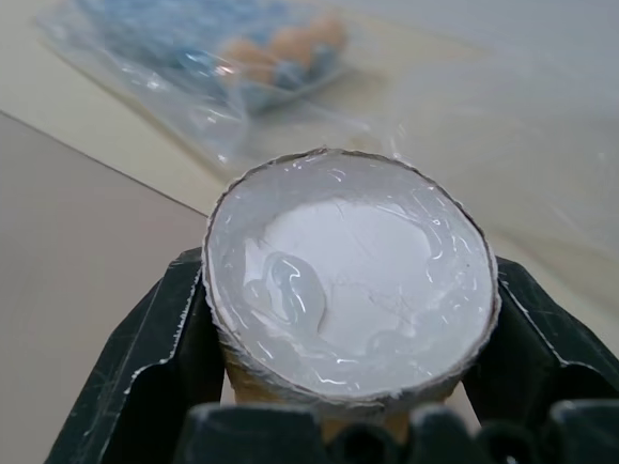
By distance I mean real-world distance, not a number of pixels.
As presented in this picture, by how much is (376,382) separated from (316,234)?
3.0 cm

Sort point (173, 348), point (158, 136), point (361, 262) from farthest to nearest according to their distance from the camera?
point (158, 136) > point (361, 262) > point (173, 348)

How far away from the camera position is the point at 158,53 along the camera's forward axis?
345 millimetres

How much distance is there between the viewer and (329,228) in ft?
0.272

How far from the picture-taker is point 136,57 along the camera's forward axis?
345mm

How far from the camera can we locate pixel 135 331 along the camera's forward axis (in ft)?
0.197

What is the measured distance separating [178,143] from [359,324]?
0.254 m

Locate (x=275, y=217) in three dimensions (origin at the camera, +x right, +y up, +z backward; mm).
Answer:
(-7, 3, -83)

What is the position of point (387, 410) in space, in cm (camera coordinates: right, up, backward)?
(1.1, -2.6, -6.1)

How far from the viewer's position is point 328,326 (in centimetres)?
6.9

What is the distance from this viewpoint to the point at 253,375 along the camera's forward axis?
64 mm

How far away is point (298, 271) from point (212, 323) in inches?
0.69

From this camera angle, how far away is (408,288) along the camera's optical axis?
75mm

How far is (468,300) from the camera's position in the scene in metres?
0.071

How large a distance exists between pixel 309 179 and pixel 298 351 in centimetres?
3.8

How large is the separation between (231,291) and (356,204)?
3.2 cm

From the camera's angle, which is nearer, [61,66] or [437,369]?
[437,369]

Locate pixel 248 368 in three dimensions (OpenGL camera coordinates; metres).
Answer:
(-0.009, -0.021, -0.064)

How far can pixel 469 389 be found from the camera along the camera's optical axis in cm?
7.9

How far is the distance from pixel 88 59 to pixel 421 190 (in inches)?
14.81

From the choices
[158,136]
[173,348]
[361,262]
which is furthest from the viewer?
[158,136]

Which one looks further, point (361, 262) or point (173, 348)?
point (361, 262)

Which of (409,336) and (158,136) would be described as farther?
(158,136)
